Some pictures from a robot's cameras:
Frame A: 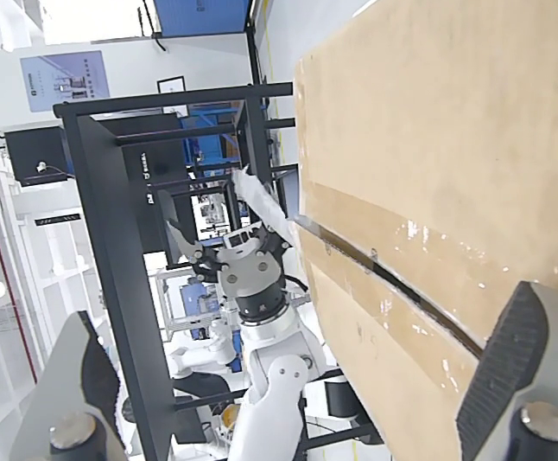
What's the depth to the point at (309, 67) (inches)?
11.5
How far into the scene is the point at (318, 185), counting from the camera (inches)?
12.1
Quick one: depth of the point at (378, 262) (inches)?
8.1
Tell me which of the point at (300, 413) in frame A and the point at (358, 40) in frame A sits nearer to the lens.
point at (358, 40) in frame A
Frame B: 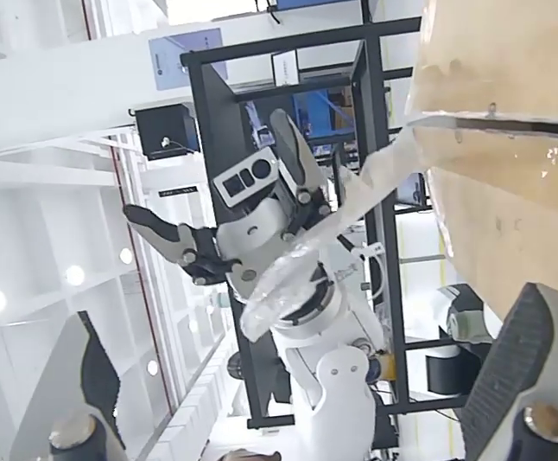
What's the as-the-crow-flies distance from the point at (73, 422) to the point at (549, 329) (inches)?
3.6
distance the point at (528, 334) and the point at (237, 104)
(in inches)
43.5
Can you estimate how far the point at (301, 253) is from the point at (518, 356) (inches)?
8.4
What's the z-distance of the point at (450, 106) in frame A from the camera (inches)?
5.1
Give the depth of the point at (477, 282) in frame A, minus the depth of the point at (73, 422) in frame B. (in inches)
1.9
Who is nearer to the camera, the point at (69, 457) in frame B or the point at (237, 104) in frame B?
point at (69, 457) in frame B
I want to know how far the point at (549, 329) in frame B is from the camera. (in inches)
3.0
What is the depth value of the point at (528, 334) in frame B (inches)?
3.2
